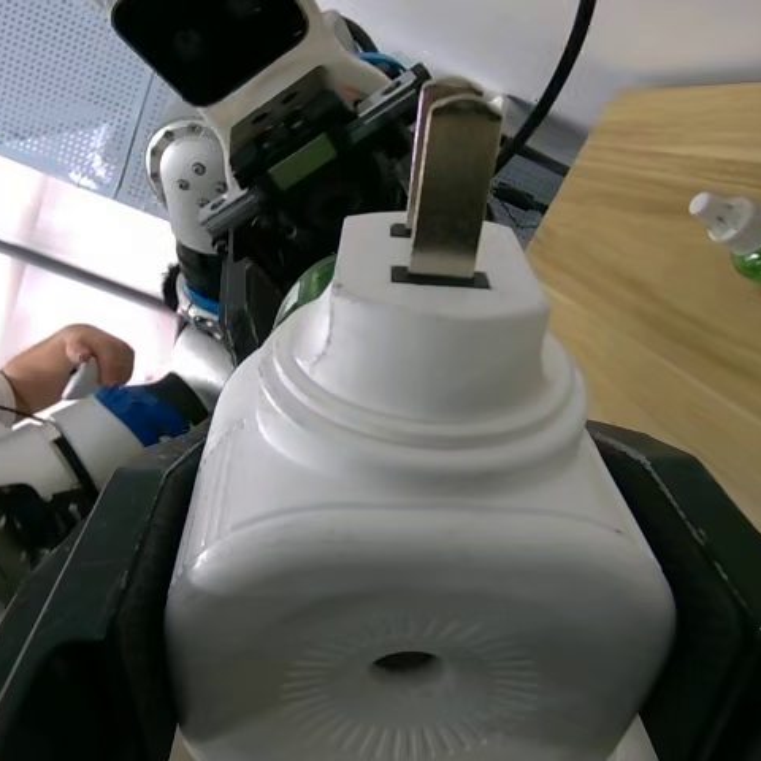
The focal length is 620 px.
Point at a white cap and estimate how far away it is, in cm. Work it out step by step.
Position in the image: (741, 222)
Edge pixels: (723, 243), (740, 198)
Size in pixels = sqrt((740 - 723)**2 + (243 - 198)**2) = 48 px
Physical size ~ 2.5 cm
Depth = focal length * physical size / size in pixels = 620 * 2.5 / 48 = 32.3 cm
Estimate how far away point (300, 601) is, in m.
0.061
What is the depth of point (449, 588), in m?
0.061
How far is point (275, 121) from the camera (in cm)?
18.6
